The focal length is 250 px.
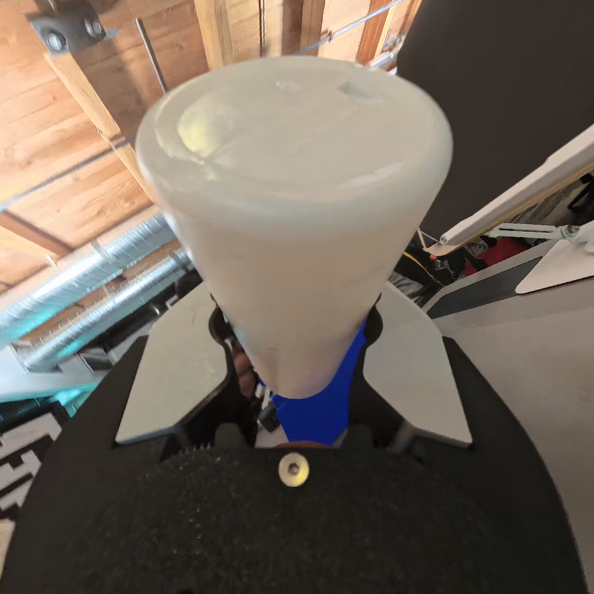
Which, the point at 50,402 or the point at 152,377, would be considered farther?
the point at 50,402

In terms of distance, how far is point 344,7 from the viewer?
290.4 centimetres

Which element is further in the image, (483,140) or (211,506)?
(483,140)

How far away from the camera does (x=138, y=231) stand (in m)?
2.740

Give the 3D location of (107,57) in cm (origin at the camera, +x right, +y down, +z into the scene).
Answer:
(-148.5, -187.4, 194.9)

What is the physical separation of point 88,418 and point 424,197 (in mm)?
93

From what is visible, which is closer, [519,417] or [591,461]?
[591,461]

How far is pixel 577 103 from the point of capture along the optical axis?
208mm

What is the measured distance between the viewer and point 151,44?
6.746 ft

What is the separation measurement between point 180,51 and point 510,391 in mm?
3267

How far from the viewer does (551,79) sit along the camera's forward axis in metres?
0.223

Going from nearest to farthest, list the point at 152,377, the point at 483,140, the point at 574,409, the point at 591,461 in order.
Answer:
the point at 152,377, the point at 591,461, the point at 574,409, the point at 483,140

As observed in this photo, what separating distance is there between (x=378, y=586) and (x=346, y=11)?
179.36 inches

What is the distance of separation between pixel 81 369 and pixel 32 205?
2.502 m

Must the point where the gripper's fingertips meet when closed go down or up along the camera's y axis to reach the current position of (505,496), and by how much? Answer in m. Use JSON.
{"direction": "down", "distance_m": 0.049}

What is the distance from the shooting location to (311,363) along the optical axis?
109mm

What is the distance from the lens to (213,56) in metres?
2.265

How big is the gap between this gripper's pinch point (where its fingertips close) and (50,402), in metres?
0.839

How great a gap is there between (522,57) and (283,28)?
3679 mm

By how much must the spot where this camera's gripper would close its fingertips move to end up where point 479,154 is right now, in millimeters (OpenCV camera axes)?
(221, -162, 158)

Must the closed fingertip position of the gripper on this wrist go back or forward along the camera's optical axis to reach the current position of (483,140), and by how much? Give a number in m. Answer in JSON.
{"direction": "forward", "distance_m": 0.151}

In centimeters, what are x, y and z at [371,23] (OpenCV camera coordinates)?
(100.3, -367.2, 334.4)

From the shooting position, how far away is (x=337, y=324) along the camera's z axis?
8.3 cm

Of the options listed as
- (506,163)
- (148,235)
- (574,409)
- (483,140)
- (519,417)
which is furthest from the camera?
(148,235)

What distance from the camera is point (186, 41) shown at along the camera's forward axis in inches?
86.34

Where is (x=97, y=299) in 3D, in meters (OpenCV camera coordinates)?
(-2.915, 0.038, 3.638)

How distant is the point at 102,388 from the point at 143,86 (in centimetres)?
319.3
